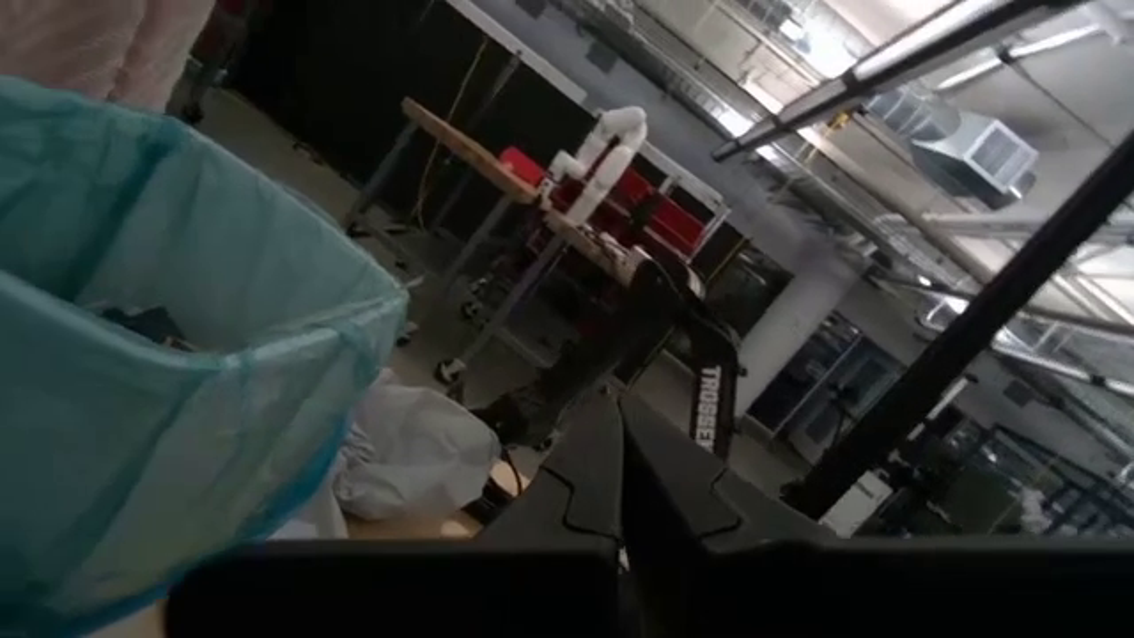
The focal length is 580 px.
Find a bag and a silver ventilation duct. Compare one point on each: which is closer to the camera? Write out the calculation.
Bag: pixel (419, 452), depth ≈ 60.9 cm
Silver ventilation duct: pixel (970, 153), depth ≈ 354.0 cm
Compare the depths: 60.9 < 354.0
Answer: bag
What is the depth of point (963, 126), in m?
3.616
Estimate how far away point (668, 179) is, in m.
4.689
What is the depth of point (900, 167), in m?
4.451
